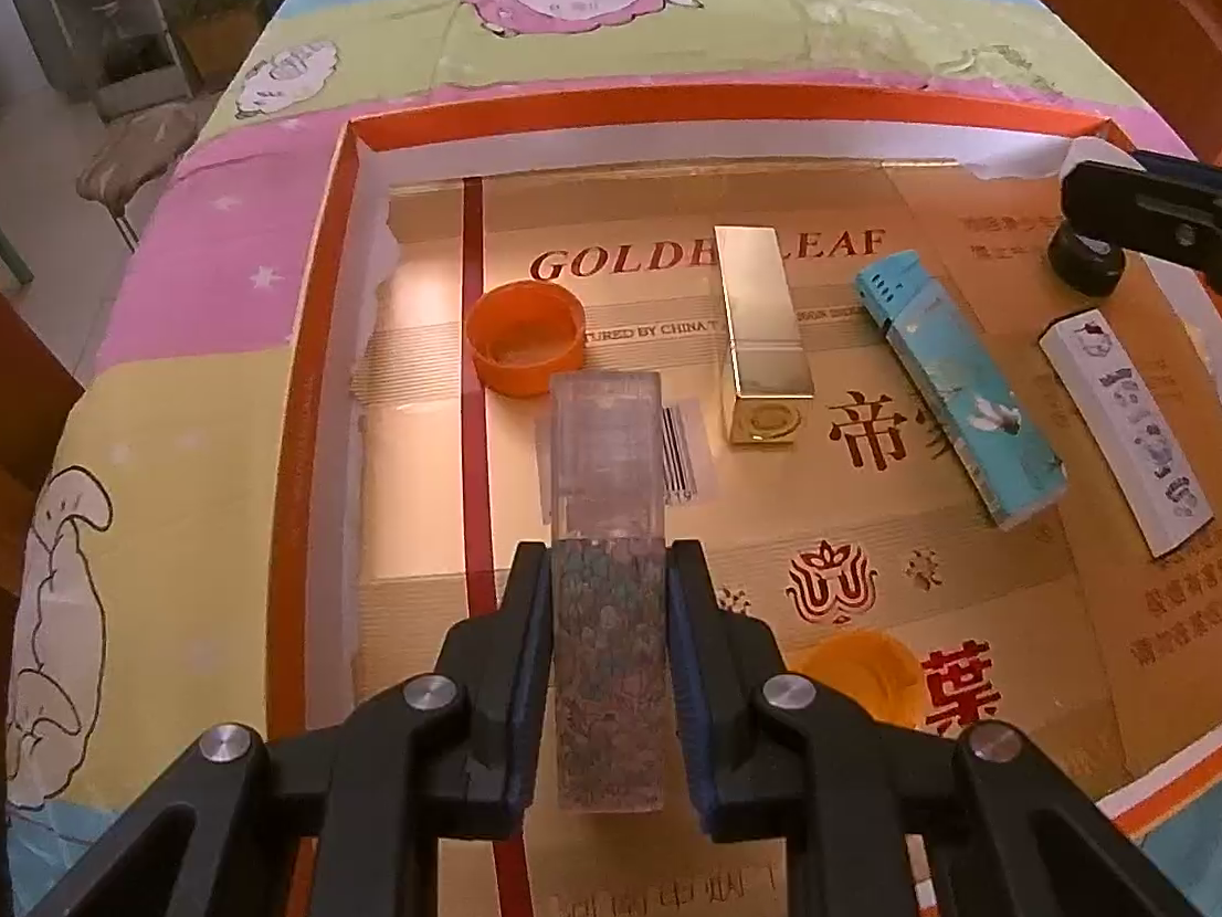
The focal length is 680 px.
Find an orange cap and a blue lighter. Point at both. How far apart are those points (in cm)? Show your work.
Orange cap: at (526, 339), depth ≈ 17.7 cm
Blue lighter: at (957, 394), depth ≈ 15.7 cm
Offset across the image ≈ 11.1 cm
Depth offset = 17.7 - 15.7 = 2.0 cm
Straight-line distance = √(offset across the image² + depth offset²) = √(11.1² + 2.0²) = 11.3 cm
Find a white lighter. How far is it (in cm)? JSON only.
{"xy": [1125, 428], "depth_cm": 15.2}
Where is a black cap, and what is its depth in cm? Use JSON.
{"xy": [1086, 264], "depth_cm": 19.0}
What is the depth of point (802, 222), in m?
0.210
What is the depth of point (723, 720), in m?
0.075
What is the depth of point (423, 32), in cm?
29.5
